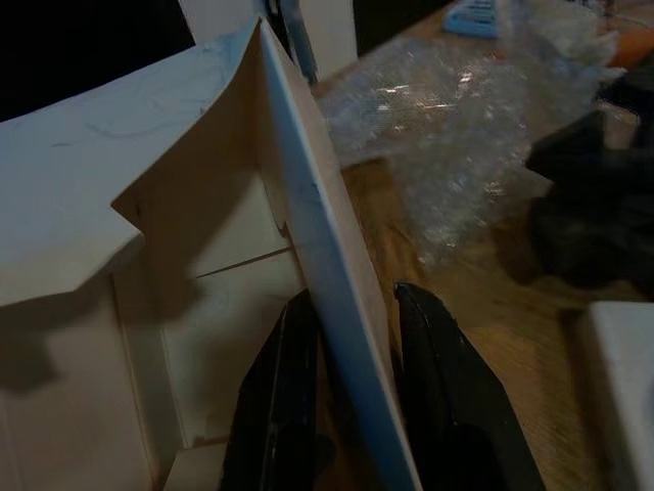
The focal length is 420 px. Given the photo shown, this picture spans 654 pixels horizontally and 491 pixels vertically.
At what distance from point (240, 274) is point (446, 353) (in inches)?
3.18

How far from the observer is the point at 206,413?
0.416 ft

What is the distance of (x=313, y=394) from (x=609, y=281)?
16.6 cm

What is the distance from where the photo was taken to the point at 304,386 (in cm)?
6.9

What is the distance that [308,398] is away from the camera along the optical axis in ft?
0.22

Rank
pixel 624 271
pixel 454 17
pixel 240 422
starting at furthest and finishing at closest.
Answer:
pixel 454 17 > pixel 624 271 > pixel 240 422

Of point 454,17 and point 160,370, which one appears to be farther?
point 454,17

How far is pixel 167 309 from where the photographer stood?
13.7cm

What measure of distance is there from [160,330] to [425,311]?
0.289ft

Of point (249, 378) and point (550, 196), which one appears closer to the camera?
point (249, 378)

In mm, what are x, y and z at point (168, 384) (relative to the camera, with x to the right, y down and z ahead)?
(-49, 45, 128)

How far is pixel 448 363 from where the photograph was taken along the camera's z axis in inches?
2.80

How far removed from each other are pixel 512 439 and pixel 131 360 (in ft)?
0.33

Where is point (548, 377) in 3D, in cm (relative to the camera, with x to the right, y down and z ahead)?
(8.4, 5.3, 15.8)

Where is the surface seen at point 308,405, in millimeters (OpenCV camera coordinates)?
(-3, 26, 65)

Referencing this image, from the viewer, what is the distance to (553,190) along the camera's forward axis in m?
0.18

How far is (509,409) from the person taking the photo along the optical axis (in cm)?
7.2

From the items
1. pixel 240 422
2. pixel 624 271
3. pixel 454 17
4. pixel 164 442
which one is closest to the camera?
pixel 240 422

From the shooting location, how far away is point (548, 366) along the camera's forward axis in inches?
6.36

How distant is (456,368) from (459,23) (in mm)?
409

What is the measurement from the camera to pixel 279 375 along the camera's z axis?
0.07 meters

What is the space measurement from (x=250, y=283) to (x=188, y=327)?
26 millimetres

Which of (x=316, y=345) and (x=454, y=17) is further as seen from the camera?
(x=454, y=17)
